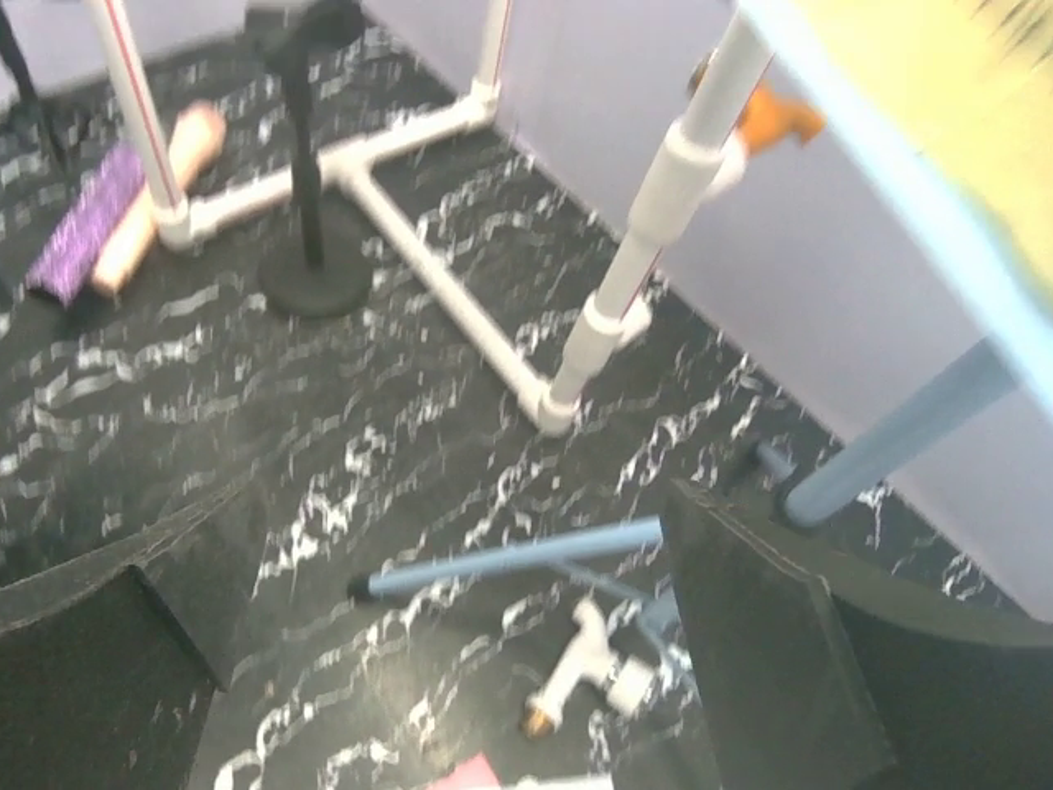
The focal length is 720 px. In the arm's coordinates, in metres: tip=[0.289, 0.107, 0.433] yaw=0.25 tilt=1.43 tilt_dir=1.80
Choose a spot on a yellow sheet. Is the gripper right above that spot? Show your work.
Yellow sheet: at (1017, 83)
Going straight down, the gripper lands at: (384, 738)
Error right in the image: about 0.127 m
Error up in the image: about 0.090 m
Image right, in the arm's axes = (cos(yaw), sin(yaw)) = (cos(0.25), sin(0.25)) = (0.969, 0.247)
Image up, in the arm's axes = (-sin(yaw), cos(yaw)) = (-0.247, 0.969)
Move = error right * image right + error up * image up = 0.127 * (0.969, 0.247) + 0.090 * (-0.247, 0.969) = (0.101, 0.119) m
New position = tip + move = (0.289, 0.107) + (0.101, 0.119) = (0.390, 0.226) m
Distance to move = sqrt(0.101^2 + 0.119^2) = 0.156 m
Lined up (within 0.02 m)? 0.156 >= 0.02, so no
